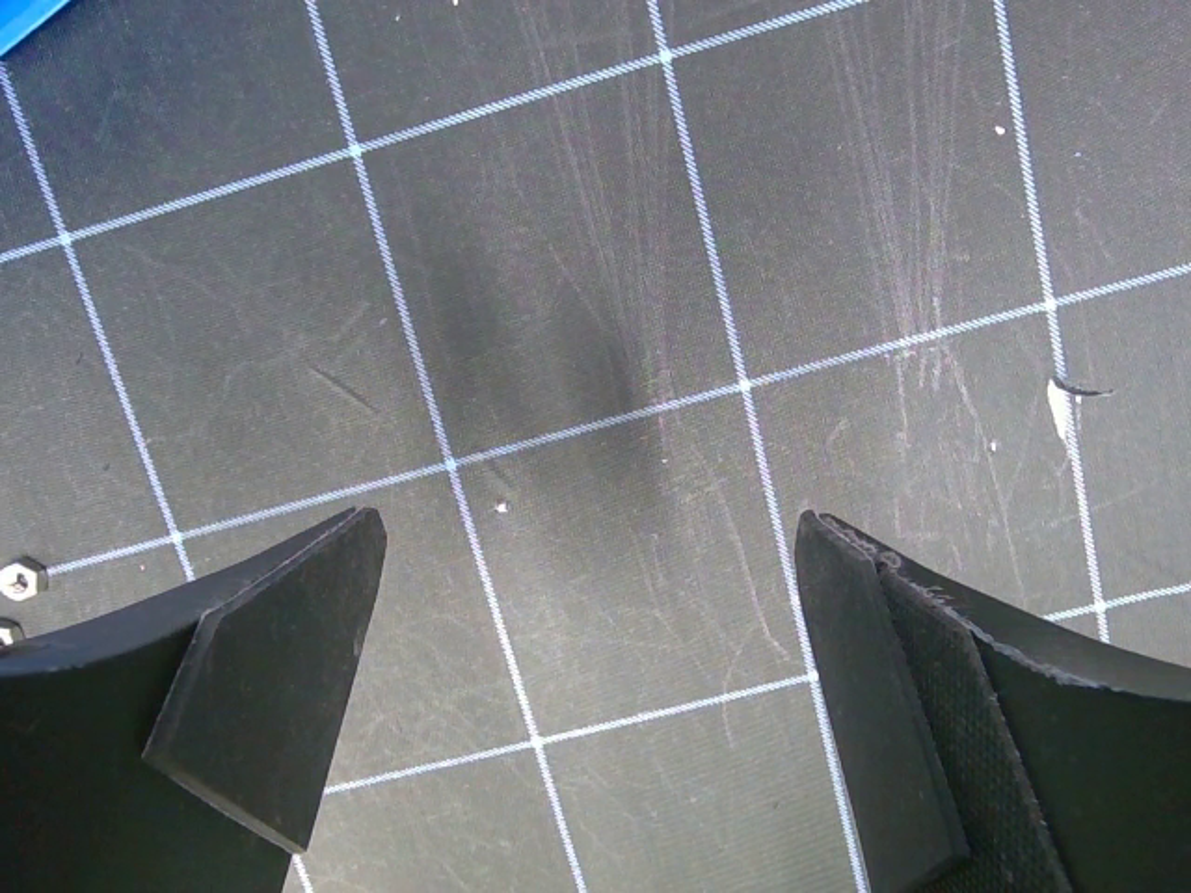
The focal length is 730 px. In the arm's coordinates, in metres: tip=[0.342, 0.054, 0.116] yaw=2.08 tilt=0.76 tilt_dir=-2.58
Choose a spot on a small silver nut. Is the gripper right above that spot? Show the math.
Small silver nut: pixel (26, 577)
Going straight down, the gripper lands at: (605, 463)
Offset right in the image ≈ -0.209 m
Offset up in the image ≈ -0.044 m
Image right, in the arm's axes = (cos(yaw), sin(yaw)) = (cos(2.08), sin(2.08)) = (-0.487, 0.873)
Image up, in the arm's axes = (-sin(yaw), cos(yaw)) = (-0.873, -0.487)
Move = offset right · image right + offset up · image up = -0.209 · (-0.487, 0.873) + (-0.044) · (-0.873, -0.487) = (0.140, -0.161) m
Goal = tip + move = (0.342, 0.054) + (0.140, -0.161) = (0.482, -0.107) m
Length of the move = √(0.140² + (-0.161)²) = 0.213 m
Lined up (within 0.02 m)? 0.213 ≥ 0.02, so no
